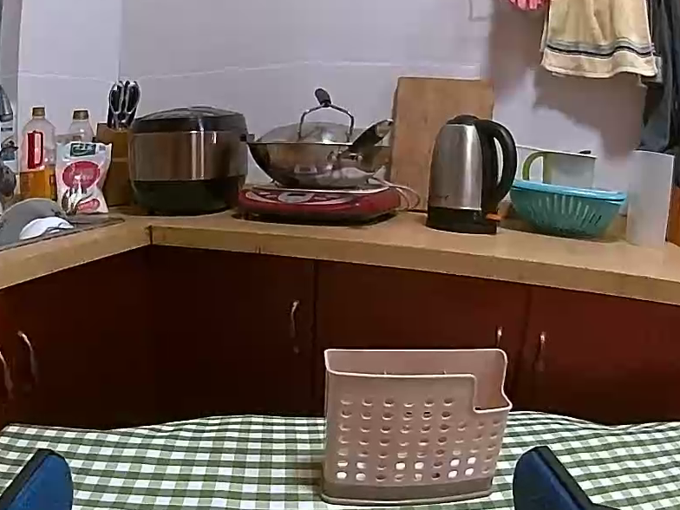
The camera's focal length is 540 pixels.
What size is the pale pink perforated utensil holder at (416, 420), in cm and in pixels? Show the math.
Real size ≈ 15.7 cm
Edges: (416, 349), (416, 502)
Apparent size = 502 − 349 = 153 px
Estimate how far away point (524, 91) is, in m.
1.206
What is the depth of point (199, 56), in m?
1.517
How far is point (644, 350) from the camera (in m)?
0.748
